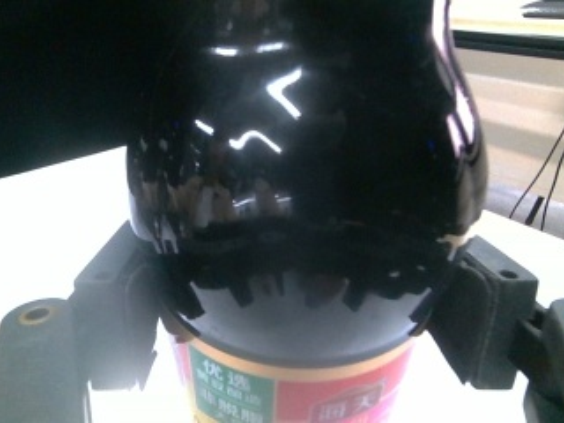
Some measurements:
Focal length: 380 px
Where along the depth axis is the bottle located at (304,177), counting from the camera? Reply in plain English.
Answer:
2.2 inches or so.
